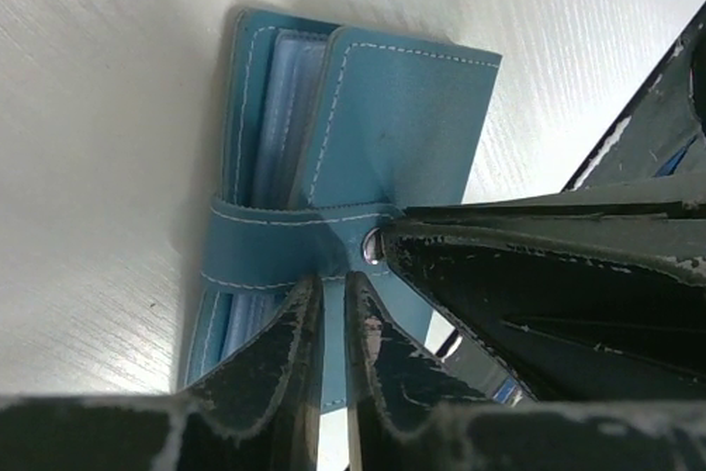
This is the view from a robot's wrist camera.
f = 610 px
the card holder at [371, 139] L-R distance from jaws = right by 1.0 cm
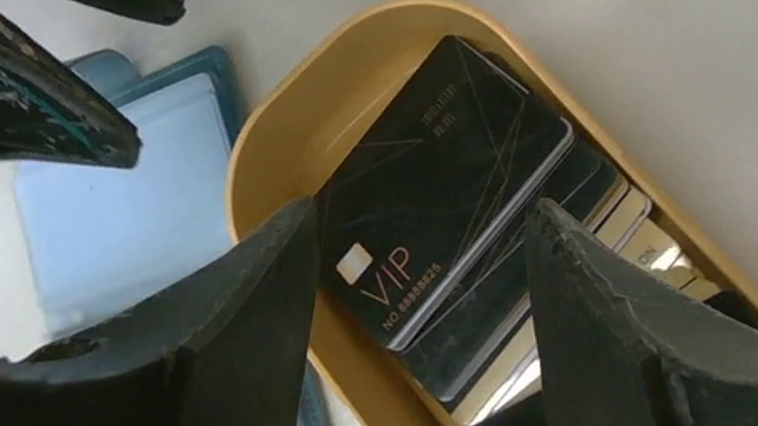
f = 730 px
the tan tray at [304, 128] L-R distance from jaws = left by 3.8 cm
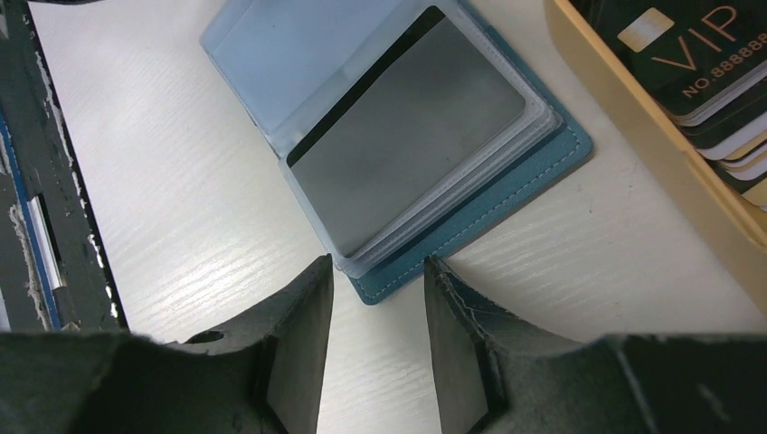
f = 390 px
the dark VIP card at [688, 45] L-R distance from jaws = right by 8.2 cm
